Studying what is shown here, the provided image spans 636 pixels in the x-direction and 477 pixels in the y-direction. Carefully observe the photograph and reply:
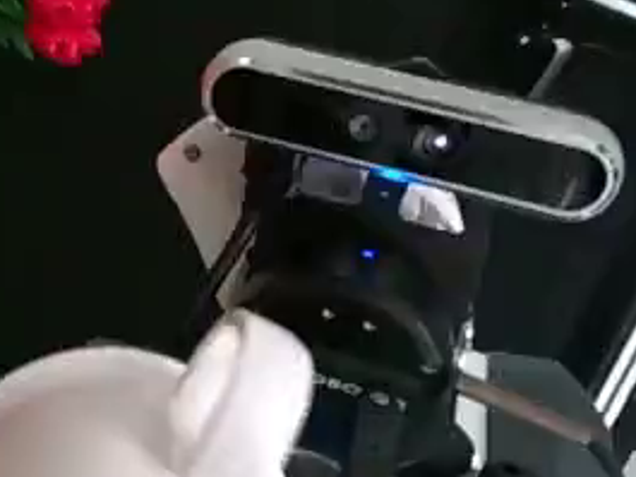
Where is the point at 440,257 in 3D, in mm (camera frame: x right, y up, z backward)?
(33, -6, -267)

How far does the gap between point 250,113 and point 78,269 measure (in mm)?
1082

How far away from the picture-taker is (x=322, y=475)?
274 mm

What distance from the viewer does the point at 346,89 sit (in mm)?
259

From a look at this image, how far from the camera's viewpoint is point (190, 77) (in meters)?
1.25

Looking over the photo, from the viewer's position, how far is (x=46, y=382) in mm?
155

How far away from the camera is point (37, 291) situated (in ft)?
4.25

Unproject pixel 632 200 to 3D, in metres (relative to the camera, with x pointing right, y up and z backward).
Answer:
(0.418, 0.049, -1.348)

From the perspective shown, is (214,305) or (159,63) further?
(159,63)

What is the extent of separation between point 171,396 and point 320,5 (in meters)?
1.16

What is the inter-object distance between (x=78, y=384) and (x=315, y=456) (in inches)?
4.96

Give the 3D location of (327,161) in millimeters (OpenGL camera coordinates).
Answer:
(2, 21, -266)

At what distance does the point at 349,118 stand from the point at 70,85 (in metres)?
1.05

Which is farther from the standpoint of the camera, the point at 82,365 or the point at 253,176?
the point at 253,176

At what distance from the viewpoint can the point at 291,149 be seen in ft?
0.88

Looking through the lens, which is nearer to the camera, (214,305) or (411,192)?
(411,192)

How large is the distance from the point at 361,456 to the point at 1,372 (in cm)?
115.5

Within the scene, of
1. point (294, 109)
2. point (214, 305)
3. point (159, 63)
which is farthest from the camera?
point (159, 63)

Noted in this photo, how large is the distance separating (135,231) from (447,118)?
1.08 metres

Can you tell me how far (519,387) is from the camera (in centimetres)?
28.3

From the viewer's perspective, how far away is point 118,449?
0.14 m

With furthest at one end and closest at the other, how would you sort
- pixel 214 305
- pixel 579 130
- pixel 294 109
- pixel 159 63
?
pixel 159 63
pixel 214 305
pixel 294 109
pixel 579 130

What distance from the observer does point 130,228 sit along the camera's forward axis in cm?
128.9
